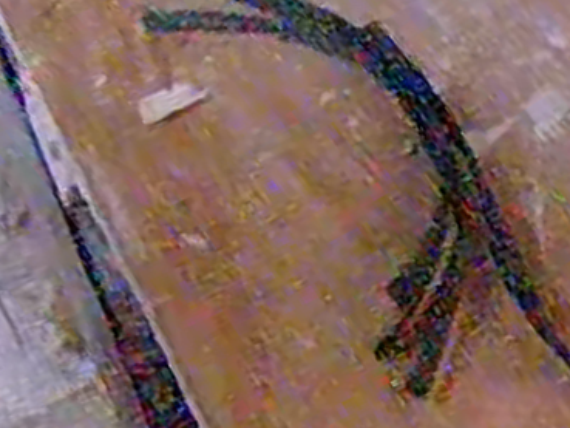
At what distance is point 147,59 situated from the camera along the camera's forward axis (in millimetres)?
586

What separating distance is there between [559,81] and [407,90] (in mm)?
73

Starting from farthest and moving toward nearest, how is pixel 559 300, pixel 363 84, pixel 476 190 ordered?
pixel 363 84 → pixel 476 190 → pixel 559 300

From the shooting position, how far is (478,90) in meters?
0.538

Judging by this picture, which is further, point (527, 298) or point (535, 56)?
point (535, 56)

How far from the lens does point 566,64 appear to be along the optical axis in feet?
1.783

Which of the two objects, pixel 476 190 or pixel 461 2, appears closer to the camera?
pixel 476 190

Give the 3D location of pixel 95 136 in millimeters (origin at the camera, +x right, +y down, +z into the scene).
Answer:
(-91, -37, 554)

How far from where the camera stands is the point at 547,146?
51.3 centimetres

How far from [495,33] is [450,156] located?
0.084m

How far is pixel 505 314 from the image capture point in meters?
0.453

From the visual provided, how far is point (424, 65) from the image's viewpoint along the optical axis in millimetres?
551

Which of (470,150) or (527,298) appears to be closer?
(527,298)

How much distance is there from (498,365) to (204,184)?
165 mm

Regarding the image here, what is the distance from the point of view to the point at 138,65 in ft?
1.909

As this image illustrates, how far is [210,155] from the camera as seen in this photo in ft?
1.761

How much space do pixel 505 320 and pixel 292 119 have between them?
0.150m

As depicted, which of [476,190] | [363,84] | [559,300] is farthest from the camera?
[363,84]

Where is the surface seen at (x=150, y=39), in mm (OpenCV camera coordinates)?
(-69, -90, 593)

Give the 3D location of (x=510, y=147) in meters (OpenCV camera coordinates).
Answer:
(0.103, -0.030, 0.515)

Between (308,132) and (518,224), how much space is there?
111 millimetres

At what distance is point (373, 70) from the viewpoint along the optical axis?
0.556m

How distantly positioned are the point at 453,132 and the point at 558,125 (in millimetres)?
49
